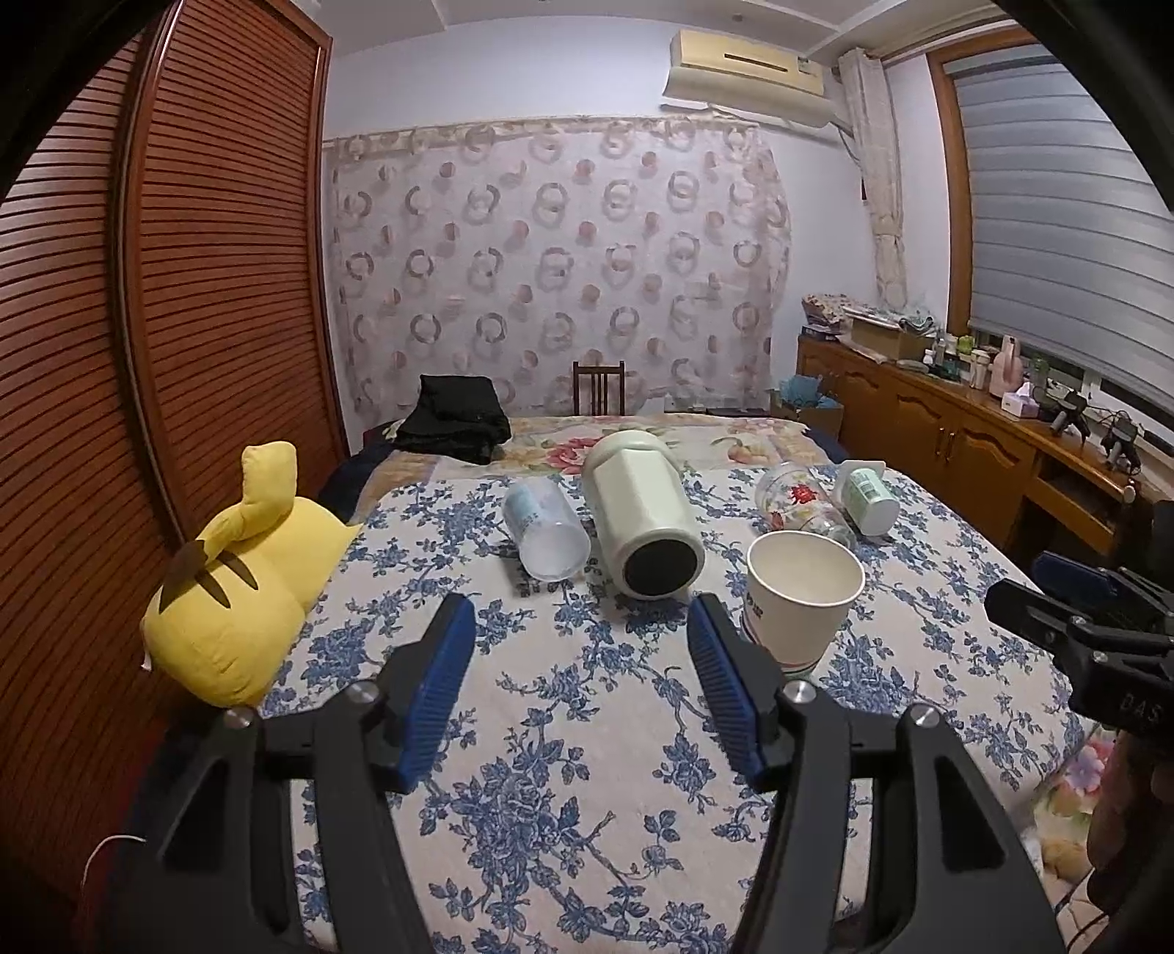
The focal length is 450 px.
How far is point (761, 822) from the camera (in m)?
0.164
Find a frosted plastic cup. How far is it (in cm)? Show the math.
Pixel: (540, 518)
Edge pixels: (514, 541), (576, 514)
Span in the image = sqrt((576 - 514)**2 + (541 - 514)**2) = 68 px
True span ~ 5.1 cm
Distance from the camera = focal length * true span / span in the image = 450 * 5.1 / 68 = 33.8 cm
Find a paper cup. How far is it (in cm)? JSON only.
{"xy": [805, 581], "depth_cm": 24.5}
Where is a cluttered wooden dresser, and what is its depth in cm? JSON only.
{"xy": [927, 419], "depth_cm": 127.7}
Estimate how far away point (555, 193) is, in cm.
177.0
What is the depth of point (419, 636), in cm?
29.1
